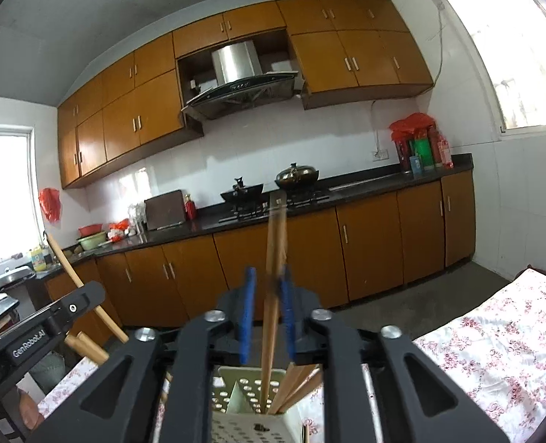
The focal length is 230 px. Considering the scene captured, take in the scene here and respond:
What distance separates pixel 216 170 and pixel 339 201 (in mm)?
1087

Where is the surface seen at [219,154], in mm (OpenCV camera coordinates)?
(-458, -569, 1850)

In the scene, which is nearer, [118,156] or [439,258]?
[439,258]

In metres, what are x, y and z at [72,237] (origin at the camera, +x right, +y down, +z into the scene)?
(-2.086, 0.194, 1.690)

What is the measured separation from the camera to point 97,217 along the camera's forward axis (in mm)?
2037

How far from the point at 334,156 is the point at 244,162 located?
753mm

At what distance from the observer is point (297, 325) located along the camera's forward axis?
75mm

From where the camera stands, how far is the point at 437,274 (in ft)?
4.602

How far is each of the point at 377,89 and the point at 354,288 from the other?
1484 mm

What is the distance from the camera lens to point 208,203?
1.923 meters

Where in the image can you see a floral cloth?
[508,343]

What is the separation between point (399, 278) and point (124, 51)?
9.911ft

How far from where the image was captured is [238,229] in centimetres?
136.3

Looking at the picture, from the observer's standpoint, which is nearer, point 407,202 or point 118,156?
point 407,202

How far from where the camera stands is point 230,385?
0.689 ft

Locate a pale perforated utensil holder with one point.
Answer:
(253, 432)

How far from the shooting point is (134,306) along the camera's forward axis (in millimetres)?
1528

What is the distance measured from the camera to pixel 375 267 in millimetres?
1361

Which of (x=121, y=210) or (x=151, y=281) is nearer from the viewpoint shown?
(x=151, y=281)
